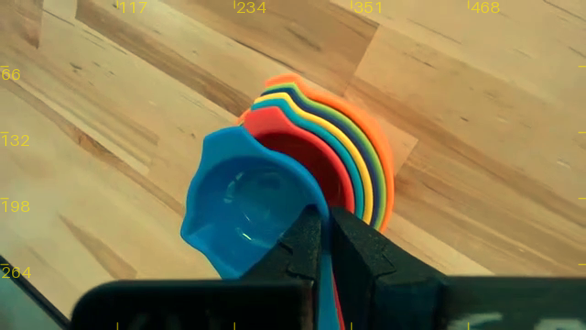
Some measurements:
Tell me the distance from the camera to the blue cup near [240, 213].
About 12.5cm
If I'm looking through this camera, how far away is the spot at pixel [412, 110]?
About 16.3cm
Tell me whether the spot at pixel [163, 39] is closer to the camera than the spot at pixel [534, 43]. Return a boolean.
False
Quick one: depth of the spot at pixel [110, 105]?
About 24.7cm
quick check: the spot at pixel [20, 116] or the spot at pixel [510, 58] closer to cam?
The spot at pixel [510, 58]
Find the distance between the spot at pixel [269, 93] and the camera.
About 12.5cm
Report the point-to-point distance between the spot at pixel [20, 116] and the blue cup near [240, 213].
About 31.6cm
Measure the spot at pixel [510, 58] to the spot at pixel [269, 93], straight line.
About 11.8cm
